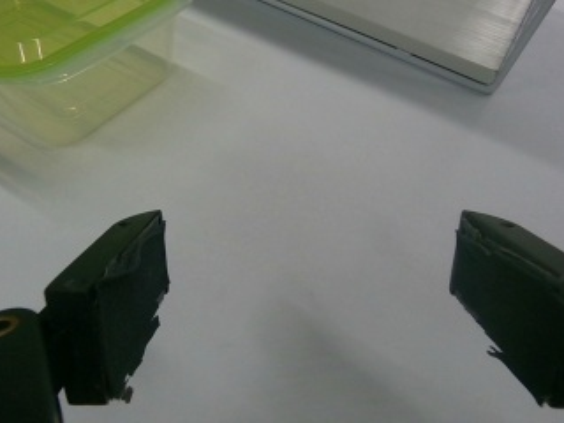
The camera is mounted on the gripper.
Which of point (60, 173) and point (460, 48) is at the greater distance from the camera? Point (460, 48).
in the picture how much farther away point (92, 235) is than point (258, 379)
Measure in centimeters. Roughly 2.5 cm.
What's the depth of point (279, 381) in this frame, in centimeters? Point (279, 381) sits about 12.9 cm away.
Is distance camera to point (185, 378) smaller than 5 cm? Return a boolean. false
